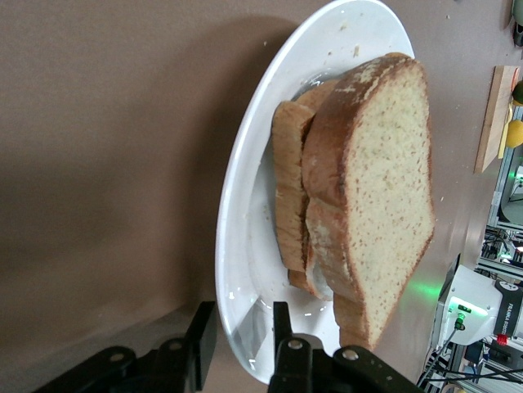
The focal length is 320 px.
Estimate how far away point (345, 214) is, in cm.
13.1
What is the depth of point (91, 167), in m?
0.11
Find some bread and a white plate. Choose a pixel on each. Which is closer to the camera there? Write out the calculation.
Bread: at (365, 160), depth ≈ 13.4 cm
White plate: at (251, 273), depth ≈ 16.2 cm
Comparison: 13.4 < 16.2
Closer: bread
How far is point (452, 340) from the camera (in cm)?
85.2
